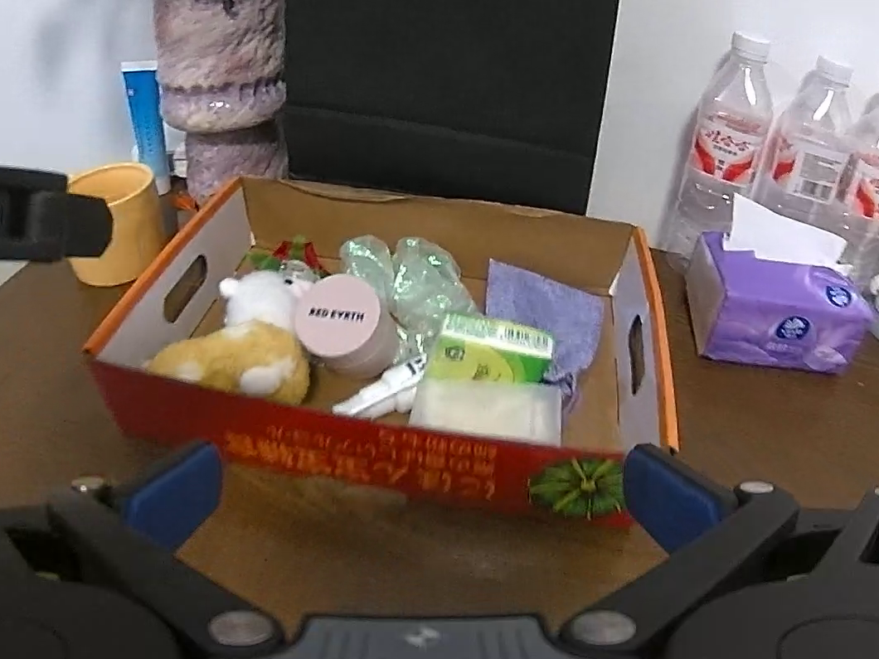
Tell me whether the cardboard box at pixel <624, 408> needs to go down or up in the image to reach the purple cloth at pixel <522, 296>.
A: down
B: up
B
Is the purple cloth at pixel <522, 296> on the right-hand or left-hand side of the purple tissue pack in this picture?
A: left
B: right
A
With the plush toy as the goal, is the required motion of the purple tissue pack to the left or to the right in the image?
A: left
B: right
A
what's the camera-frame offset from the plush toy at pixel <255, 356> to the cardboard box at pixel <624, 408> (left/right, up/down, forward/back)?
A: 22 centimeters left / 4 centimeters down / 4 centimeters forward
B: 22 centimeters right / 4 centimeters up / 4 centimeters forward
C: 22 centimeters left / 4 centimeters up / 4 centimeters forward
D: 22 centimeters right / 4 centimeters down / 4 centimeters forward
D
Judging by the photo, is the cardboard box at pixel <624, 408> more to the left or more to the right than the pink-lidded jar?
A: left
B: right
B
Is the 10 centimeters opening of the gripper too small for the pink-lidded jar?
A: Yes
B: No
B
